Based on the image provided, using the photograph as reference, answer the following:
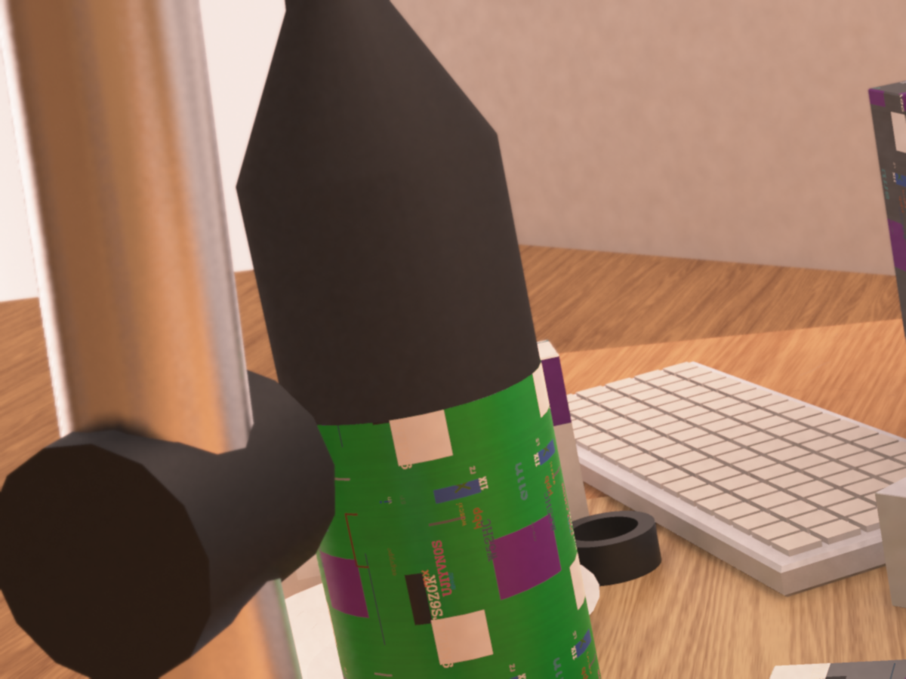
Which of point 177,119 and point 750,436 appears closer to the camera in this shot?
point 177,119

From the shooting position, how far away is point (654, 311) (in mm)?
4417

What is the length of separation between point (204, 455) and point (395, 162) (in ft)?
0.637

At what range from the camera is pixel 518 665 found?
25.47 inches

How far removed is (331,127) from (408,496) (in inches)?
4.71

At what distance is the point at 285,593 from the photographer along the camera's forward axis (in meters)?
0.939

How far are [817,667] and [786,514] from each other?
0.634 ft

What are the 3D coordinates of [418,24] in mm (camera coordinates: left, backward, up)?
(100, -5739, 914)

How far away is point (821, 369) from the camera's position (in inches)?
46.49

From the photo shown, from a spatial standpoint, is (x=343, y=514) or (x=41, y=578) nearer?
(x=41, y=578)

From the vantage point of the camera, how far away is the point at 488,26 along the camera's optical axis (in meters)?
5.422

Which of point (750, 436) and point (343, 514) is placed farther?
point (750, 436)

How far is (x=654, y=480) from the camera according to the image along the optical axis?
974mm

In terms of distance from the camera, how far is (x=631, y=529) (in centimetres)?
92.1

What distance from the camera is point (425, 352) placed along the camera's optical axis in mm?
622

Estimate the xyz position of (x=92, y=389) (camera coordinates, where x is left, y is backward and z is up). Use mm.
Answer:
(79, -433, -11)

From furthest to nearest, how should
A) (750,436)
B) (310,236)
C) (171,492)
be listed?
(750,436)
(310,236)
(171,492)

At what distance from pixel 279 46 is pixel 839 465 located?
0.417 metres

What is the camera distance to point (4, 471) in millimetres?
4144

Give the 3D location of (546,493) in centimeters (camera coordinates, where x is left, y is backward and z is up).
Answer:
(-3.1, -65.3, -5.1)

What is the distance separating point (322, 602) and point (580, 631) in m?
0.258

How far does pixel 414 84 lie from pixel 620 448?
451 millimetres

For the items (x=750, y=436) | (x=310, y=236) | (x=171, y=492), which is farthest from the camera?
(x=750, y=436)
